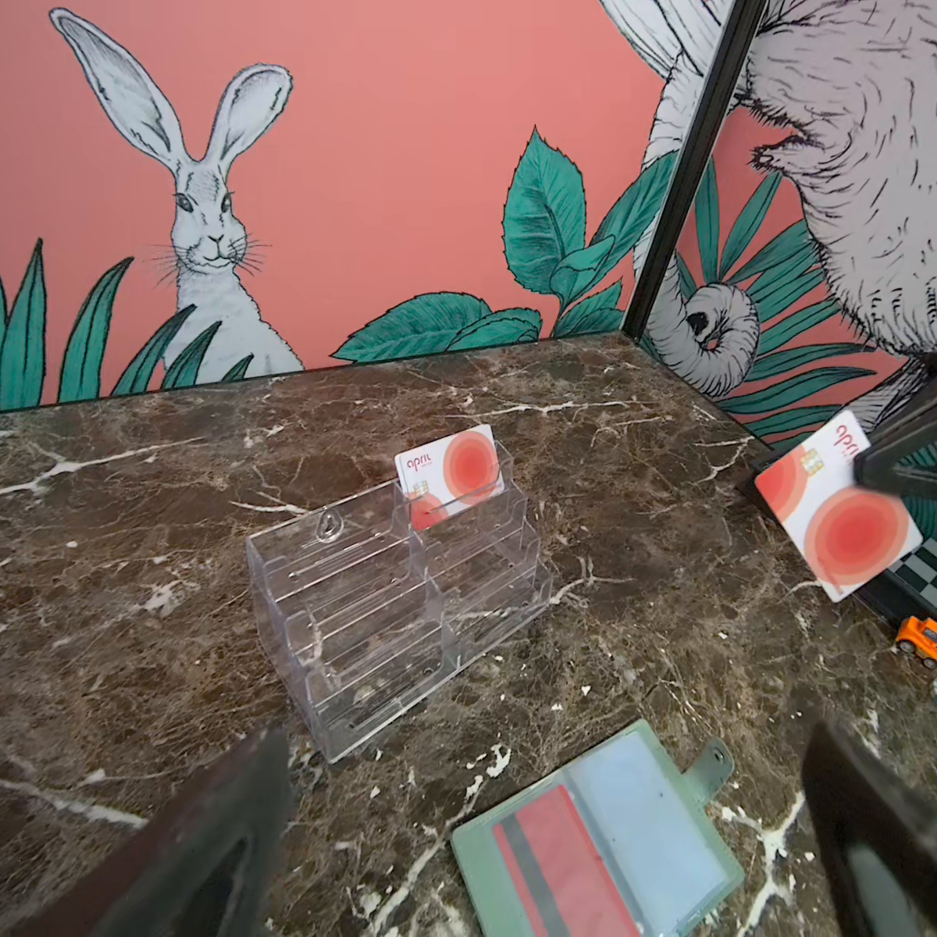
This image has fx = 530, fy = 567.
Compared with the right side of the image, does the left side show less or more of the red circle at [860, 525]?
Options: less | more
less
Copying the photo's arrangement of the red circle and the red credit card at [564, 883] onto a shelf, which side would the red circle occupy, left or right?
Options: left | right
right
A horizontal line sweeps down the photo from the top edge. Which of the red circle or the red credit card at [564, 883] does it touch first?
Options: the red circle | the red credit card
the red circle
